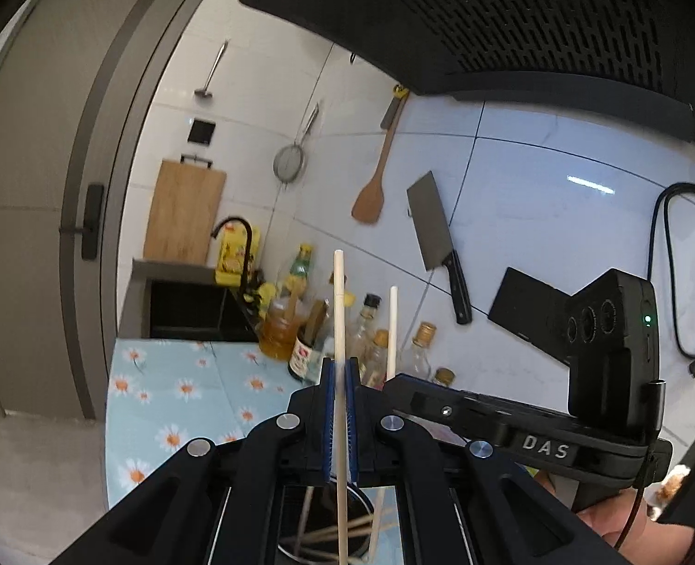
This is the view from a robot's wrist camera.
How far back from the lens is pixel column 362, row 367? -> 54.7 cm
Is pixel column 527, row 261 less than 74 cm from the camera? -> yes
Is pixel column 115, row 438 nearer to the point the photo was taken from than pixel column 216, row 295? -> yes
